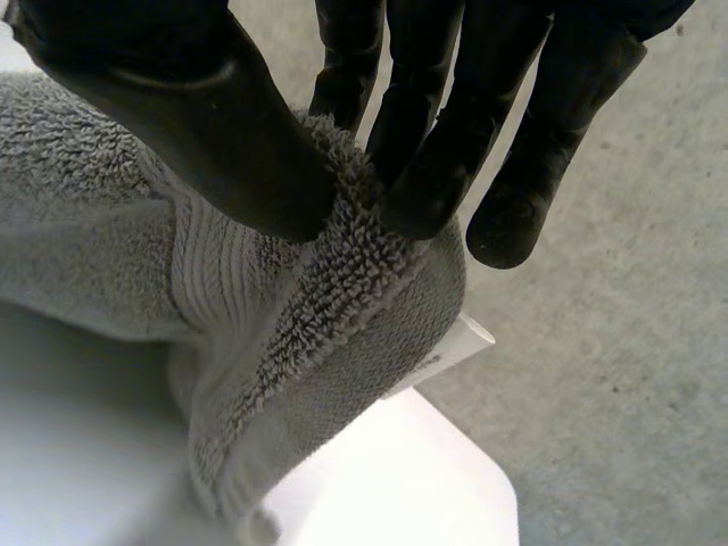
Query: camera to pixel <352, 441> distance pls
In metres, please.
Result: 0.528
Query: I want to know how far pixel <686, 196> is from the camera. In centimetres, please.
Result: 57.1
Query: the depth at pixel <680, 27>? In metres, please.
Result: 0.543
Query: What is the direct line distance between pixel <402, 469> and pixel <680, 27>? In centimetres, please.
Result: 63.9
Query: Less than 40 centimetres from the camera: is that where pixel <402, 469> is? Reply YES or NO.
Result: NO
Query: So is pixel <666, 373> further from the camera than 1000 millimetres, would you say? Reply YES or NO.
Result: NO
